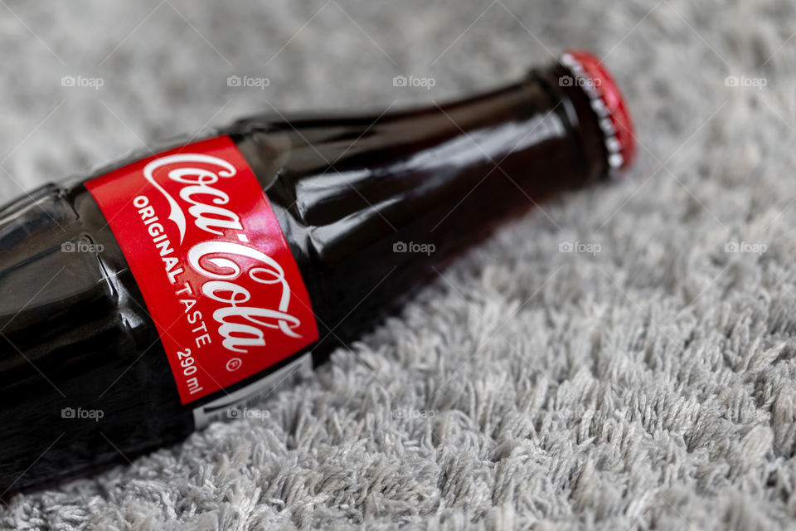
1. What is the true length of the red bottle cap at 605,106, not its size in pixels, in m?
It comes to about 0.031 m.
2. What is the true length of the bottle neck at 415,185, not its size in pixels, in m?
It comes to about 0.078 m.
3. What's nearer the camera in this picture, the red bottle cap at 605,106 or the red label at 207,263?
The red label, by the look of it.
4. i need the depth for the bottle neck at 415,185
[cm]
It's 25.2 cm away.
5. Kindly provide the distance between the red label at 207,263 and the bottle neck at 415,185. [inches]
Close to 2.1 in.
